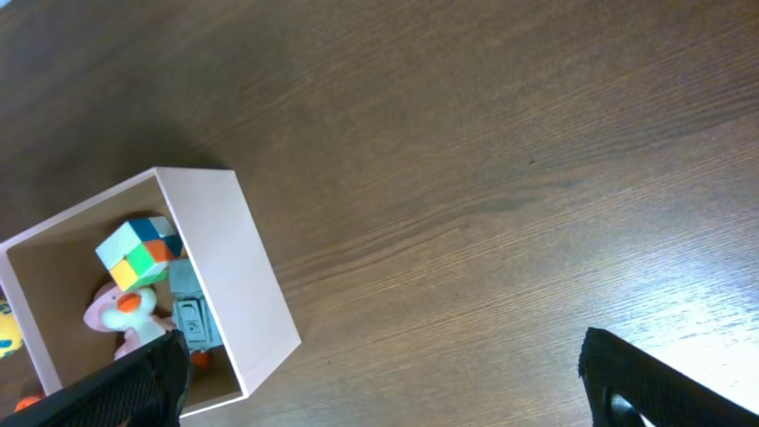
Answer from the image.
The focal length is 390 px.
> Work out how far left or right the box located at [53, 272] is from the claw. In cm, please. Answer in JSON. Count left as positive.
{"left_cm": 31.0}
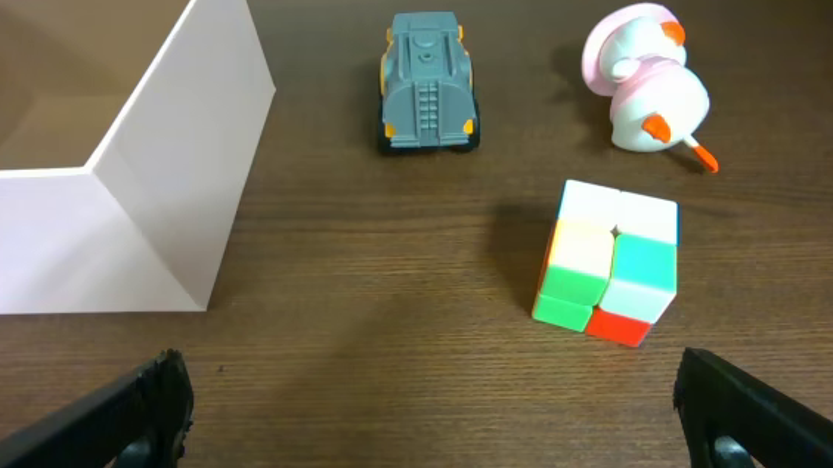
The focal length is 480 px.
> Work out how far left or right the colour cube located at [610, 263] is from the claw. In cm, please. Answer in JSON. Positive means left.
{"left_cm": -7.6}
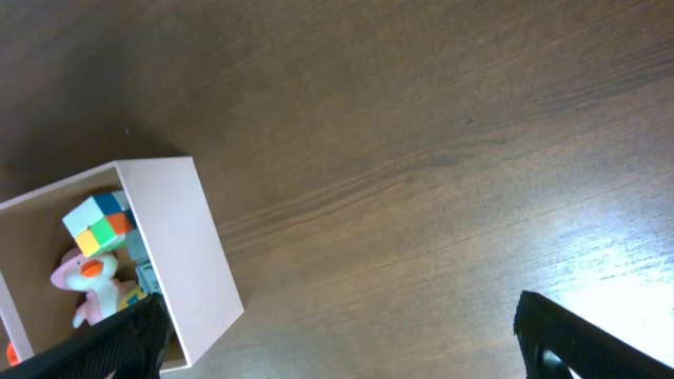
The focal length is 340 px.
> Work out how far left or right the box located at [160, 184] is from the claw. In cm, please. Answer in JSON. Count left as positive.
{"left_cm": 17.2}
